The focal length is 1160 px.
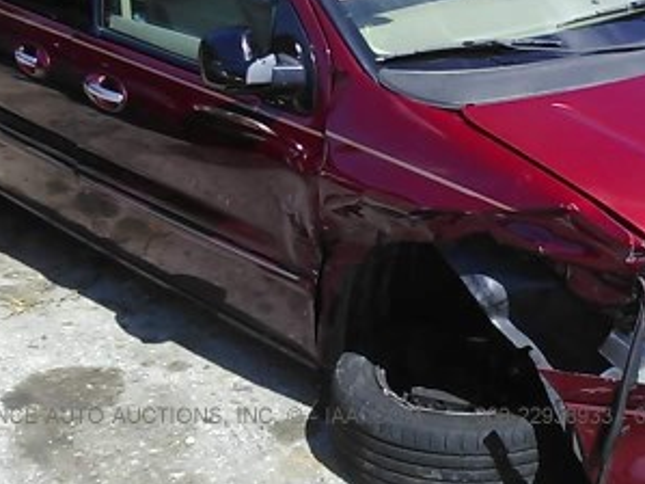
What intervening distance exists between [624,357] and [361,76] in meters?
1.03

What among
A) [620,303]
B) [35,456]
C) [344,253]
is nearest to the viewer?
[620,303]

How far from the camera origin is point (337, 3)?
3190 mm

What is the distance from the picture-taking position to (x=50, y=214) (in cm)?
471

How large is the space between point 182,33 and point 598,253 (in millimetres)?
1687

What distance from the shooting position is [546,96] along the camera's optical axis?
2.89 m

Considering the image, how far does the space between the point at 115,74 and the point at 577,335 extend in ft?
6.35

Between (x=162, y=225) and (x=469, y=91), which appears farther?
(x=162, y=225)

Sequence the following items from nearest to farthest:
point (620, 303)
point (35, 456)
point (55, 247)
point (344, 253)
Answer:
1. point (620, 303)
2. point (344, 253)
3. point (35, 456)
4. point (55, 247)

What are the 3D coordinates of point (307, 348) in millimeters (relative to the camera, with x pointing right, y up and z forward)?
(-41, -310, 3434)

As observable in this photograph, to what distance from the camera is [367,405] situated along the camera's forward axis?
316 centimetres

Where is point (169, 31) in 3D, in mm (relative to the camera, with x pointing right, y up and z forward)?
(-483, 668, 3713)

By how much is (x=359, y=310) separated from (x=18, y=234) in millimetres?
2753

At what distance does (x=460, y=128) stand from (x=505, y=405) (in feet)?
2.60

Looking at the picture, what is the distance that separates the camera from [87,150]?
4.21m

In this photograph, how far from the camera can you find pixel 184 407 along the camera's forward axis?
12.8 feet

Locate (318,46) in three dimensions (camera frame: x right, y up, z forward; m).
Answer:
(-0.01, 0.53, 3.13)

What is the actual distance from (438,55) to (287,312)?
89 cm

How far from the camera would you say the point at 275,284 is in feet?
11.3

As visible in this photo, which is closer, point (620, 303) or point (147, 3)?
point (620, 303)

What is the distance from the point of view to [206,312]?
13.7 ft

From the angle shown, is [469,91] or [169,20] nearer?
[469,91]

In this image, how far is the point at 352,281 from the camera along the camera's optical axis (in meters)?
3.14
